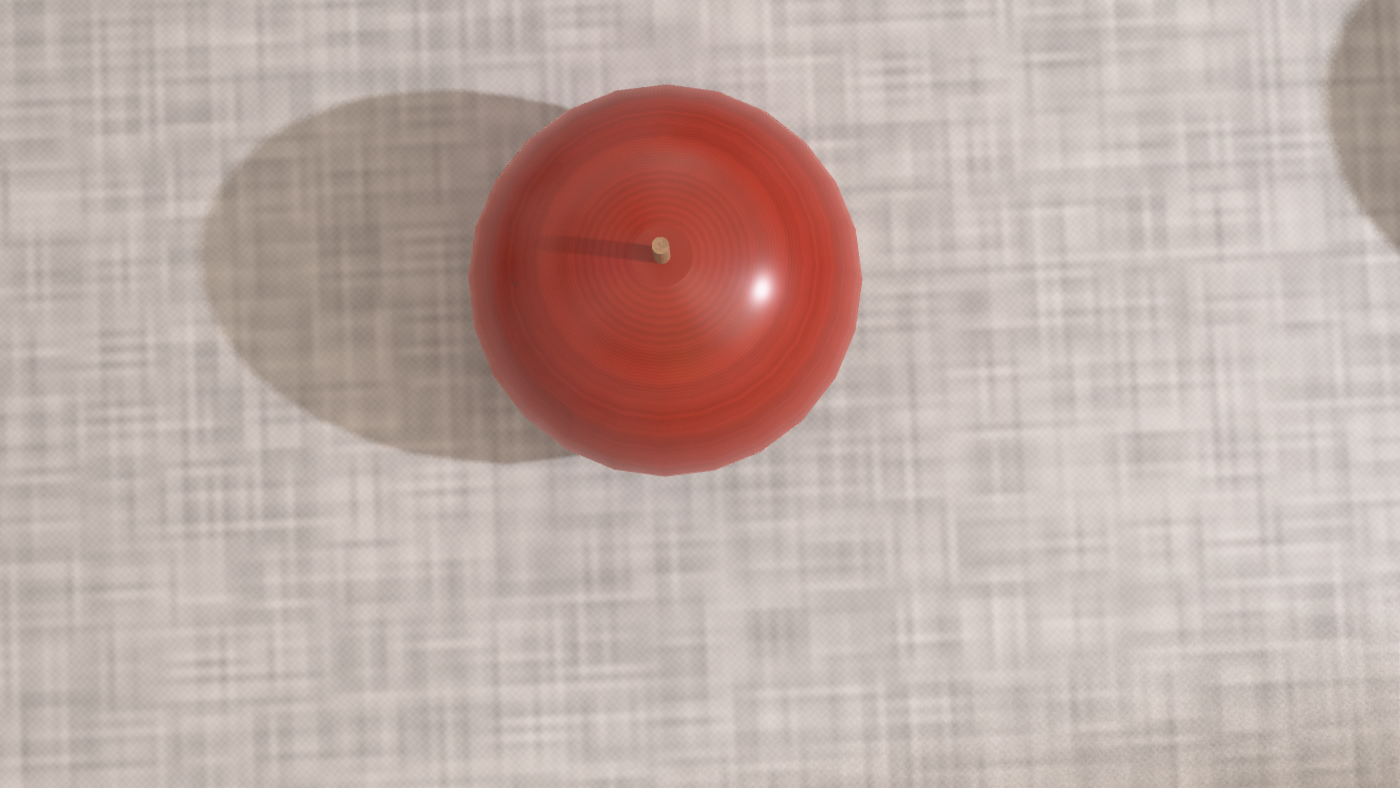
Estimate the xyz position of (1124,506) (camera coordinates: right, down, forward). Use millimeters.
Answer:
(76, 20, 335)

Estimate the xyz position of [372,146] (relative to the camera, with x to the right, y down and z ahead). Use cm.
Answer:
(-5.9, -4.5, 34.0)

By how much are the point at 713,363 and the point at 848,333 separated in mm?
29

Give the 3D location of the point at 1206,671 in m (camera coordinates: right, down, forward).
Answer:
(0.090, 0.049, 0.333)

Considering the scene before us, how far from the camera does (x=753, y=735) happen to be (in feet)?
1.091

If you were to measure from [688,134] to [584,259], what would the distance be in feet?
0.083

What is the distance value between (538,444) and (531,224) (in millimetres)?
62

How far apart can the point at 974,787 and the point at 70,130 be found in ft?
0.660

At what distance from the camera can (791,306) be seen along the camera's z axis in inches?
11.19

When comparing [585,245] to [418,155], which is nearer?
[585,245]

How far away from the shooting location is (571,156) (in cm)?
28.7

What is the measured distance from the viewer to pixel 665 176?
0.282m

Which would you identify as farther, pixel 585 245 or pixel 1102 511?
pixel 1102 511

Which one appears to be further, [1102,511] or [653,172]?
[1102,511]

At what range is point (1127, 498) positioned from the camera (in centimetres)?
33.6

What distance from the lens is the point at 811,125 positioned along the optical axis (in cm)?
34.0

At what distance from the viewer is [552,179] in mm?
286

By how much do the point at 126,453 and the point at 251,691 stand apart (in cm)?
4.8

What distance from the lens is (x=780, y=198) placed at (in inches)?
11.23

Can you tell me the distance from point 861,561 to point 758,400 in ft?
0.191

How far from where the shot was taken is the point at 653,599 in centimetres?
33.4
